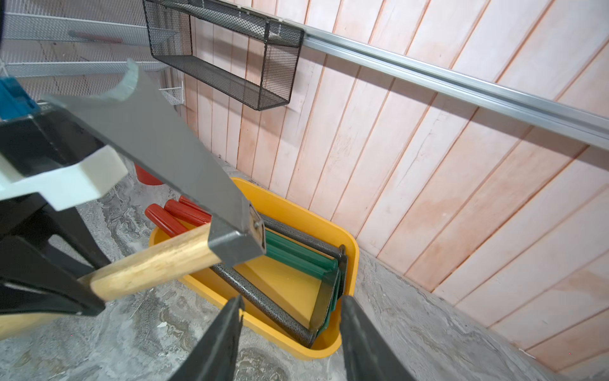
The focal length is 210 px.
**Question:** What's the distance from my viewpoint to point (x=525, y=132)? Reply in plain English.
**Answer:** I'd estimate 0.335 m.

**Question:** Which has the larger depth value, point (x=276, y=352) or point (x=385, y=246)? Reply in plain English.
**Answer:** Point (x=385, y=246), by depth.

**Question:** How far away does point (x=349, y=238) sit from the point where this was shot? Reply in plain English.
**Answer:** Its depth is about 0.461 m.

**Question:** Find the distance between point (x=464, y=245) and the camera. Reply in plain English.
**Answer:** Maybe 0.433 m.

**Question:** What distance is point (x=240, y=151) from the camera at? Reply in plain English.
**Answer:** Depth: 0.719 m.

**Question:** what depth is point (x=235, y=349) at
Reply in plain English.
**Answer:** About 0.085 m from the camera.

